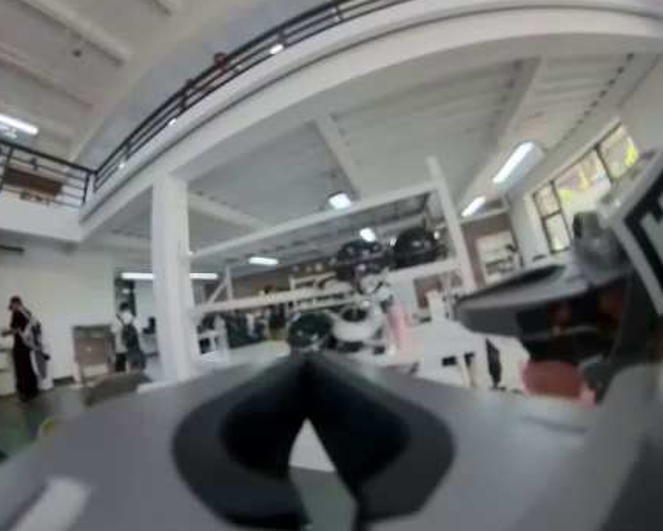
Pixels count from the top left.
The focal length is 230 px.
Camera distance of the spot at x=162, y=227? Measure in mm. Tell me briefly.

In camera coordinates, the spot at x=162, y=227 has a depth of 1574 millimeters.

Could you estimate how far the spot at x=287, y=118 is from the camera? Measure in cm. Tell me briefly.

From the lens, the spot at x=287, y=118 is about 138 centimeters away.

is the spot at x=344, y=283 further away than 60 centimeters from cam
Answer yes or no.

Yes.

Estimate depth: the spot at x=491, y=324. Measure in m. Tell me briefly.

The spot at x=491, y=324 appears at a camera distance of 0.16 meters.

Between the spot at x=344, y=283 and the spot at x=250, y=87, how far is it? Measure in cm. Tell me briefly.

Measured in 3D, the distance from the spot at x=250, y=87 to the spot at x=344, y=283 is 150 centimeters.

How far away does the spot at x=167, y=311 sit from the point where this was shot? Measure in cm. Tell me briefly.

Seen from the camera, the spot at x=167, y=311 lies at a depth of 150 centimeters.

